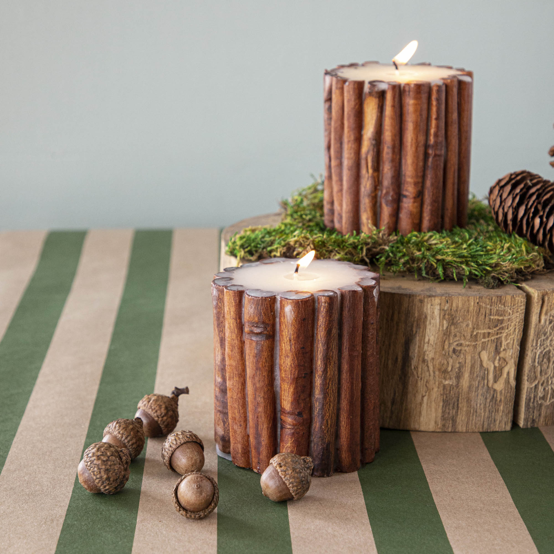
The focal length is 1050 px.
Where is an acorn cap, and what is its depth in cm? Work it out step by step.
Location: (107, 466)
Endpoints: (94, 442), (120, 489)
Apparent span = √((120 − 94)² + (489 − 442)²) = 54 px
Physical span ≈ 2.3 cm
Depth = focal length × physical span ÷ apparent span = 1050 × 2.3 ÷ 54 = 44.7 cm
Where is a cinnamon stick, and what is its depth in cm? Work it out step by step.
Location: (261, 374)
Endpoints: (257, 291), (262, 472)
Apparent span = √((262 − 257)² + (472 − 291)²) = 181 px
Physical span ≈ 7.8 cm
Depth = focal length × physical span ÷ apparent span = 1050 × 7.8 ÷ 181 = 45.2 cm
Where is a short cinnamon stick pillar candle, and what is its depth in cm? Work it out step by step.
Location: (296, 363)
Endpoints: (291, 259), (316, 476)
Apparent span = √((316 − 291)² + (476 − 259)²) = 218 px
Physical span ≈ 9.5 cm
Depth = focal length × physical span ÷ apparent span = 1050 × 9.5 ÷ 218 = 45.8 cm
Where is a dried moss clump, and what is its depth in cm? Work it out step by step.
Location: (397, 249)
Endpoints: (235, 234), (550, 261)
Apparent span = √((550 − 235)² + (261 − 234)²) = 316 px
Physical span ≈ 15.9 cm
Depth = focal length × physical span ÷ apparent span = 1050 × 15.9 ÷ 316 = 52.8 cm
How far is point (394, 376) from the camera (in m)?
0.505
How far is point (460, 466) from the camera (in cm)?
48.1
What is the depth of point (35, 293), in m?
0.704
